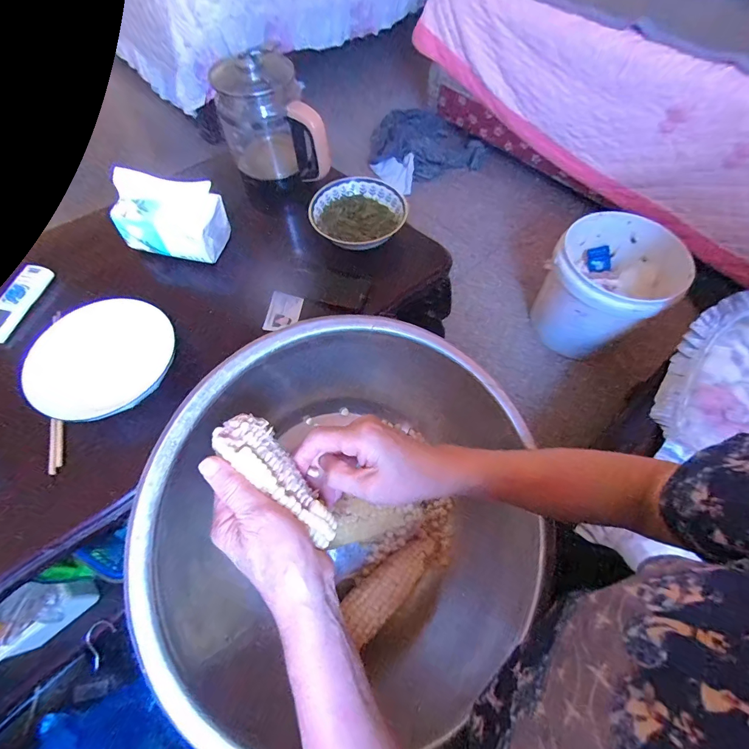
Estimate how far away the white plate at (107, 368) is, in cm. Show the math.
Opposite edges: (23, 360), (172, 360)
True size ≈ 22.2 cm
Size in the image = 172 - 23 = 149 px
Focal length ≈ 370 px
Distance from the camera = focal length × true size / size in the image = 370 × 22.2 / 149 = 55.1 cm
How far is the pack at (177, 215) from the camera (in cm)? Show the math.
Opposite edges: (109, 212), (231, 230)
True size ≈ 21.5 cm
Size in the image = √((231 - 109)² + (230 - 212)²) = 123 px
Distance from the camera = focal length × true size / size in the image = 370 × 21.5 / 123 = 64.7 cm
